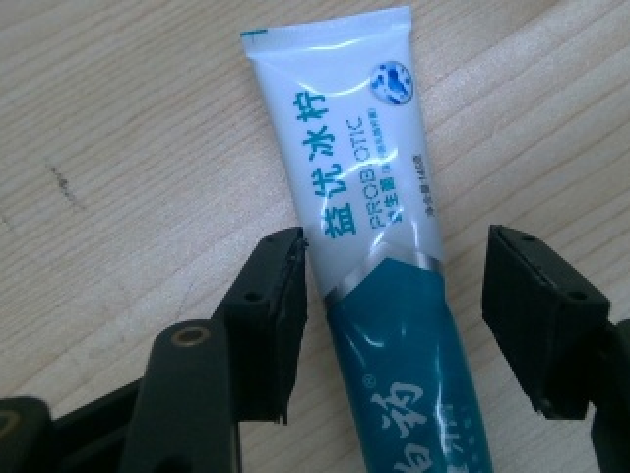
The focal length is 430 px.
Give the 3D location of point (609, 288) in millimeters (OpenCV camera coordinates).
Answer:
(85, 15, 116)

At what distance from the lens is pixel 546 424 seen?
120 mm

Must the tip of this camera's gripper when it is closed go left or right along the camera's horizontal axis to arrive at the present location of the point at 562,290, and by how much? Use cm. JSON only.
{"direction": "right", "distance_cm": 2.1}

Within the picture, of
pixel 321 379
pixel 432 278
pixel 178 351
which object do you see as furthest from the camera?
pixel 321 379

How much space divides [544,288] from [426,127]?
0.217 feet

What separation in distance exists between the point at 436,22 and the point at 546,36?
0.104ft

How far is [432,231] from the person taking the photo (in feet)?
0.35

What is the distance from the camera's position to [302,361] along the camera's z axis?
12.9 cm

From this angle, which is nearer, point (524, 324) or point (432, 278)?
point (524, 324)

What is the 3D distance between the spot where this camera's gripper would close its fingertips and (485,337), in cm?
3.9

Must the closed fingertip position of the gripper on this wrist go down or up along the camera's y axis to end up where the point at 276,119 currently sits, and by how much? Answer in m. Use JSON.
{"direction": "up", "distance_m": 0.038}

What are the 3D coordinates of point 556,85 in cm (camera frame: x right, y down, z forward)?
(6.9, -4.3, 11.6)

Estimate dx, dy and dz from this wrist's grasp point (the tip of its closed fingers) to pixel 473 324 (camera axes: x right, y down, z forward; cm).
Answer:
(2.7, 1.8, 1.0)

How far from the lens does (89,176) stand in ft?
0.44

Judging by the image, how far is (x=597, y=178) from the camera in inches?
4.55

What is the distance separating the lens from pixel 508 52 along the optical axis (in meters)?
0.12

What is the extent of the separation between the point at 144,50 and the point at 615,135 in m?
0.14

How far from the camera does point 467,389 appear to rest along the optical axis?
0.10m

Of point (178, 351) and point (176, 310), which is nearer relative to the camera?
point (178, 351)

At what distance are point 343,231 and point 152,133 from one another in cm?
6.7

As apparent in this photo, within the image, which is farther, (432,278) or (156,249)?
(156,249)

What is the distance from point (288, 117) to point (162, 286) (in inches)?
2.52

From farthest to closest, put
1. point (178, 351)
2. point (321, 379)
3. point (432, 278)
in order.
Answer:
point (321, 379), point (432, 278), point (178, 351)

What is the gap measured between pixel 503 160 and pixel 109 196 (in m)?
0.12

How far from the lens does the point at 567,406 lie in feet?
0.23

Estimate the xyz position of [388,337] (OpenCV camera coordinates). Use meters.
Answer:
(0.018, 0.025, 0.105)

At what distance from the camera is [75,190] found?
135 millimetres
